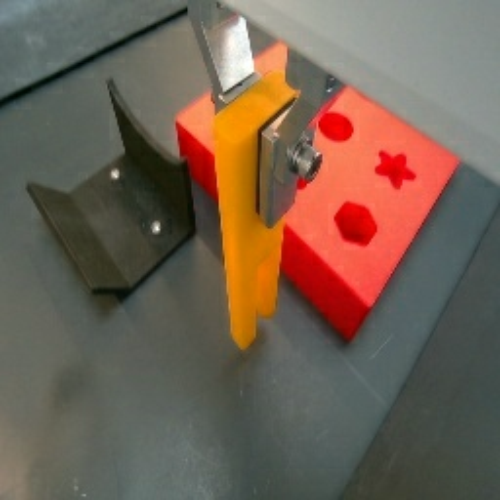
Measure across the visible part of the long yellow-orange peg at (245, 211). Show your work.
Actual size ~ 14.5 cm
Opposite edges: (235, 340), (256, 85)
Size in pixels = sqrt((256 - 235)**2 + (340 - 85)**2) = 256 px
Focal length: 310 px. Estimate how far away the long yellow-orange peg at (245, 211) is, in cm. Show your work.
Distance from the camera = focal length * actual size / size in pixels = 310 * 14.5 / 256 = 17.6 cm
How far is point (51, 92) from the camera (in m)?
0.403
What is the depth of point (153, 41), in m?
0.465
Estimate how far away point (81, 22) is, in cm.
42.7
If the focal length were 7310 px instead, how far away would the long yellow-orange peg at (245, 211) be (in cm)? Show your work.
Distance from the camera = focal length * actual size / size in pixels = 7310 * 14.5 / 256 = 414.0 cm
